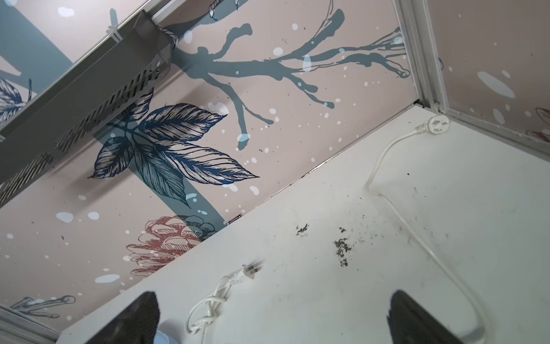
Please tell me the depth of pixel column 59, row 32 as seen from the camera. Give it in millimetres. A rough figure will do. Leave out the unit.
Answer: 402
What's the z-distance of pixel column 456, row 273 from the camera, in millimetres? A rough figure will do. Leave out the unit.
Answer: 272
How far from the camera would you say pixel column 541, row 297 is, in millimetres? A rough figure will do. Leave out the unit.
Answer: 224
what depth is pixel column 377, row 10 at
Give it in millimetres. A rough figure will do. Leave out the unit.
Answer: 453
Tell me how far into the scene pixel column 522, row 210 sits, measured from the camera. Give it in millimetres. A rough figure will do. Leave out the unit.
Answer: 279
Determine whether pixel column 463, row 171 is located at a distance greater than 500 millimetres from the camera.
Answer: No.
